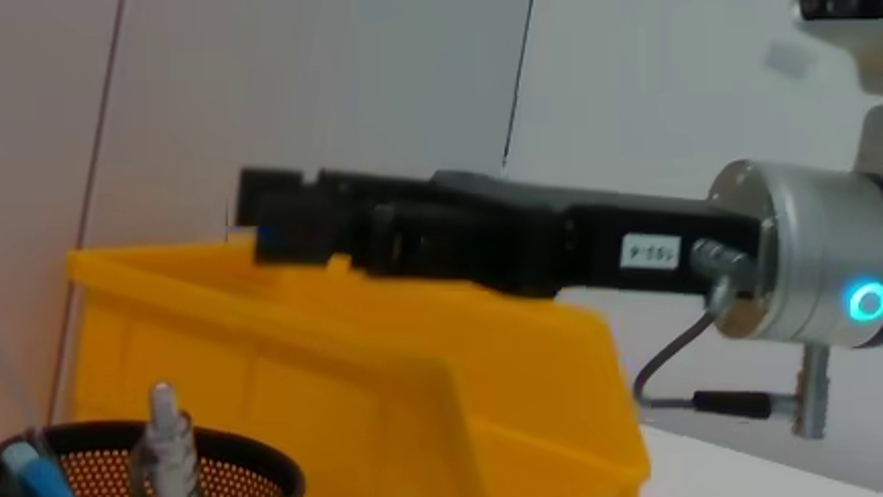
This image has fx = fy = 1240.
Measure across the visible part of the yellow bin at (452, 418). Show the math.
Actual span: about 24.2 cm
Edges: (77, 361), (647, 467)
Apparent span = sqrt((647 - 77)^2 + (467 - 361)^2) = 580 px
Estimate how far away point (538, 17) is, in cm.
89.8
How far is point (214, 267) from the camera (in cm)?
57.8
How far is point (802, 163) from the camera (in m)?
0.835
